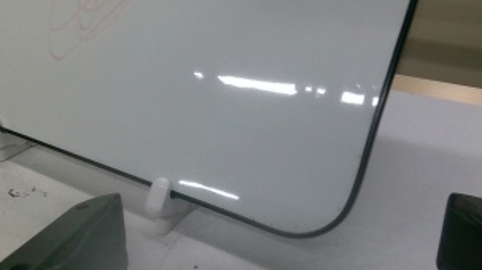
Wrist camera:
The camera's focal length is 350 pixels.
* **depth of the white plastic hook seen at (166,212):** 20.5cm
